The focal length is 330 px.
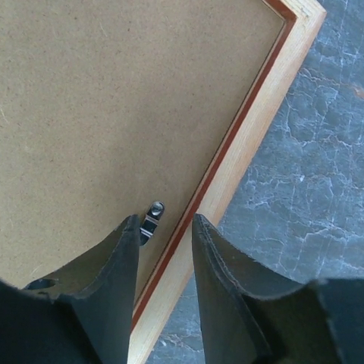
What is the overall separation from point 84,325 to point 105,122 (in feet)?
0.341

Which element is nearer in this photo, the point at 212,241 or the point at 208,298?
the point at 208,298

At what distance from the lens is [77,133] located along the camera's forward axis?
0.138 meters

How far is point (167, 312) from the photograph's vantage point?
0.556 feet

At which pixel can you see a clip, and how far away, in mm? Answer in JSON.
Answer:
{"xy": [152, 214], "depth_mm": 158}

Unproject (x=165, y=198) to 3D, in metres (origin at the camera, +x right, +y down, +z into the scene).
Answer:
(-0.008, 0.008, 0.160)

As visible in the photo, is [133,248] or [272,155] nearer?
[133,248]

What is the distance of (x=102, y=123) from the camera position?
14.1 cm

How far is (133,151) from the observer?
0.149 meters

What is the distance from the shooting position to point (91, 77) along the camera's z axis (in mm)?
136

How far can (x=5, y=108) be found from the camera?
12.6cm

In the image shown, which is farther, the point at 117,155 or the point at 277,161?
the point at 277,161

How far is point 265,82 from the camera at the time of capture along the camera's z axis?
0.164 m

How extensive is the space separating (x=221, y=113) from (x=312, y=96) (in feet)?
0.215

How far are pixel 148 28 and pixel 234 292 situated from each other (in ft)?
0.397

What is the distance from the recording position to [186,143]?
0.519ft

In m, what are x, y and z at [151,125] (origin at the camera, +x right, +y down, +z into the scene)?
(-0.014, -0.026, 0.150)

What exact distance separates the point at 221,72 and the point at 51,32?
0.257 feet
